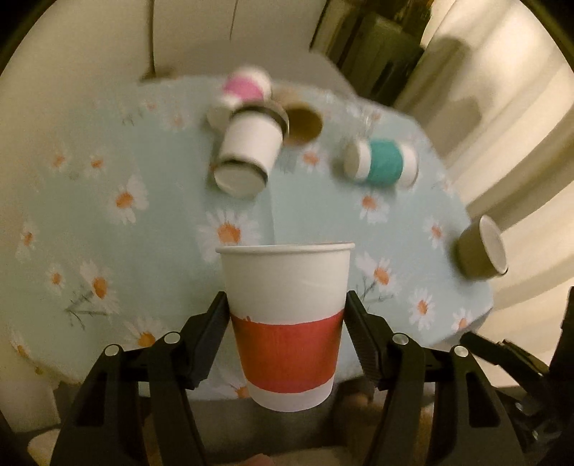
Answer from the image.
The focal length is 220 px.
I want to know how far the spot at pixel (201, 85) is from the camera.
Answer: Maybe 31.8cm.
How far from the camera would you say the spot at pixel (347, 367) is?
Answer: It's 18.8cm away.
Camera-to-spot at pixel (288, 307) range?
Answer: 8.8cm, roughly.
